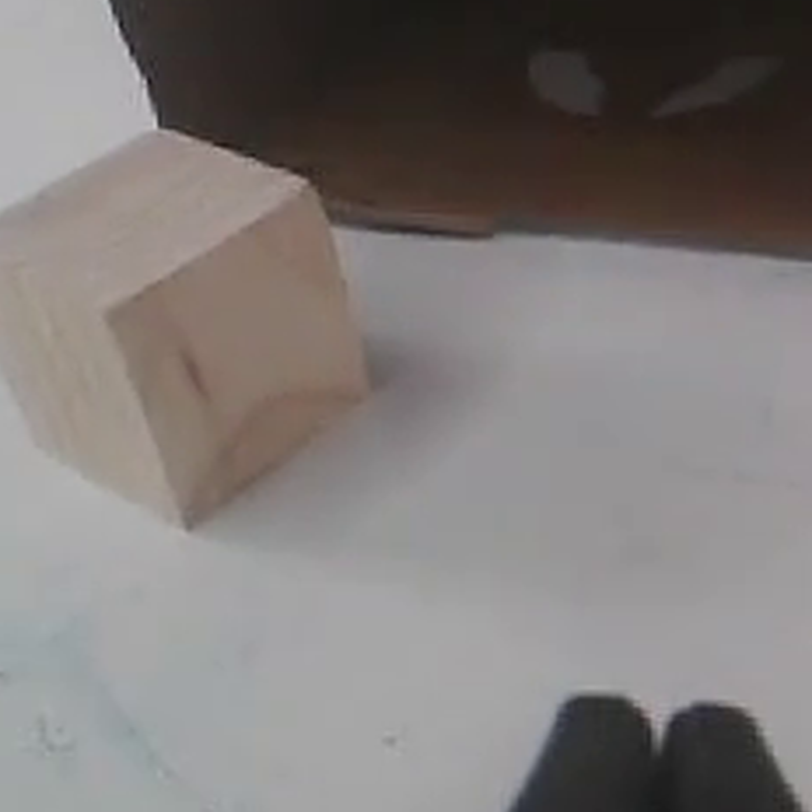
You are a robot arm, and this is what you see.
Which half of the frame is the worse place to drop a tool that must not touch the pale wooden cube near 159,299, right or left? left
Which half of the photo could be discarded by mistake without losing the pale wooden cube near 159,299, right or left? right
